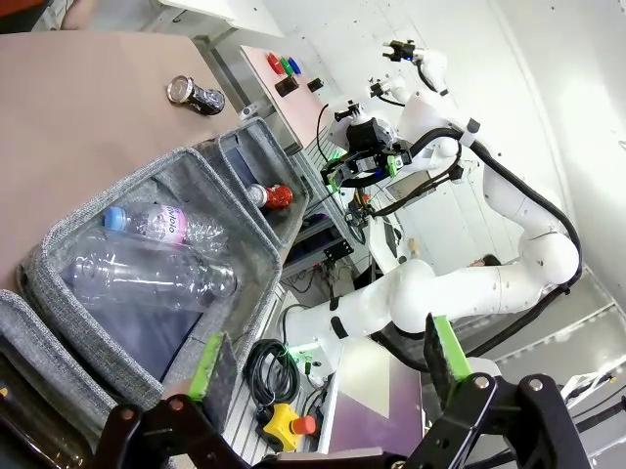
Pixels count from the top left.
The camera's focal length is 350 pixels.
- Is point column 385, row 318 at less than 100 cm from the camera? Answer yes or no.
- Yes
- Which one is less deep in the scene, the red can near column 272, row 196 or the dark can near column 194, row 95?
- The dark can
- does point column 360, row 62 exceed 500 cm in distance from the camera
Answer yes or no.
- No
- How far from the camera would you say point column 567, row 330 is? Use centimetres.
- ~237.3 cm
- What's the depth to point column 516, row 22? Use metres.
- ~2.331 m
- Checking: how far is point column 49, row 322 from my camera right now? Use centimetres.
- ~24.3 cm
